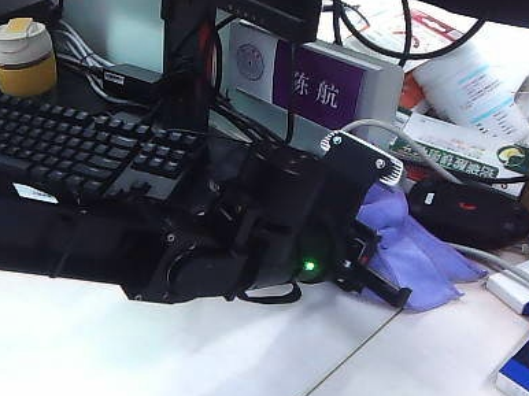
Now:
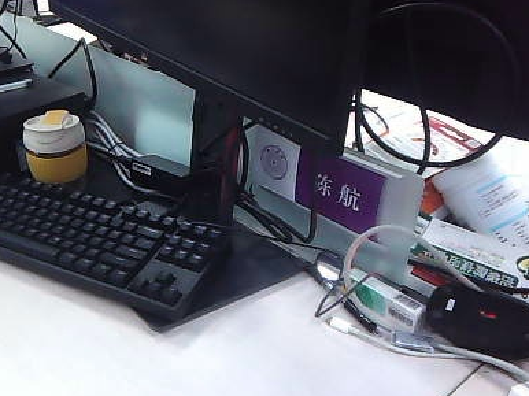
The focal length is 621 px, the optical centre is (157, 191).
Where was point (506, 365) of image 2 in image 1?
[485, 255]
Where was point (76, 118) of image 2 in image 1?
[41, 26]
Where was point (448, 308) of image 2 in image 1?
[427, 202]
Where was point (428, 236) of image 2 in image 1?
[408, 131]
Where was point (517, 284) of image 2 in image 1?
[497, 174]
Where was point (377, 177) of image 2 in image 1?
[355, 70]
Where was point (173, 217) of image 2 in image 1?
[147, 125]
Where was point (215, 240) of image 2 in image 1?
[191, 146]
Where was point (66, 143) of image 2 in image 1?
[32, 52]
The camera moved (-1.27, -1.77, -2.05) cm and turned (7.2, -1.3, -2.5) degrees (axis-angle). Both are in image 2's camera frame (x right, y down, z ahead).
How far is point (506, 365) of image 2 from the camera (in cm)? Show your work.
Match in image 1: (485, 255)
Lens distortion: small
Without the rotation = (485, 255) rotated by (-7.2, 1.3, 2.5) degrees = (506, 352)
Parallax in y = 352 - 365 = -13 px
Pixels from centre = 352 - 191 = 161 px
Depth = (focal length · move down - pixels from centre · move ahead) / parallax = (621 · (-1.77) - 161 · (-2.05)) / (-13) = (-1099.17 - (-330.05)) / (-13) = -769.12 / (-13) = 59.2 cm
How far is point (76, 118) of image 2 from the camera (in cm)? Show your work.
Match in image 1: (41, 26)
Lens distortion: small
Without the rotation = (41, 26) rotated by (-7.2, 1.3, 2.5) degrees = (64, 103)
Parallax in y = 103 - 118 = -15 px
Pixels from centre = 103 - 191 = -88 px
Depth = (focal length · move down - pixels from centre · move ahead) / parallax = (621 · (-1.77) - (-88) · (-2.05)) / (-15) = (-1099.17 - 180.4) / (-15) = -1279.57 / (-15) = 85.3 cm
